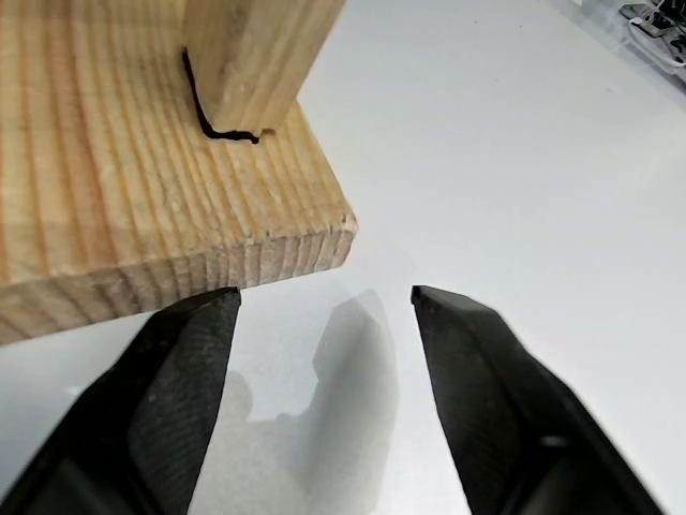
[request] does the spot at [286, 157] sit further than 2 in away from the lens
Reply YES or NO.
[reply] YES.
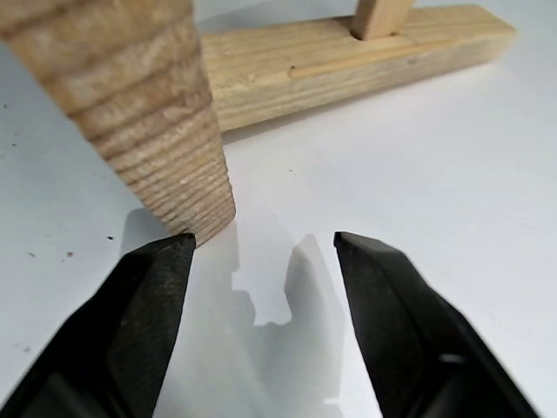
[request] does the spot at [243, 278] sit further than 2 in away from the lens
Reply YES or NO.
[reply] YES.
